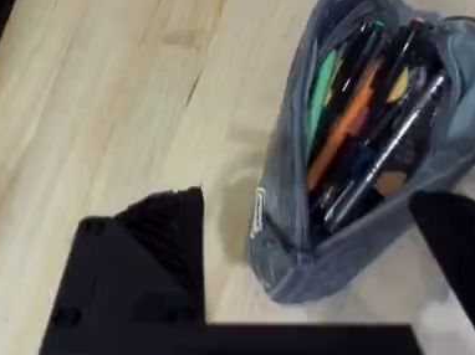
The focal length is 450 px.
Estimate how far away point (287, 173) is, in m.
0.280
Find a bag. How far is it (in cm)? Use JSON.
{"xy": [305, 267], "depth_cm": 27.2}
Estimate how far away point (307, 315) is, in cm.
35.4
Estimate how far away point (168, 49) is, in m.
0.409
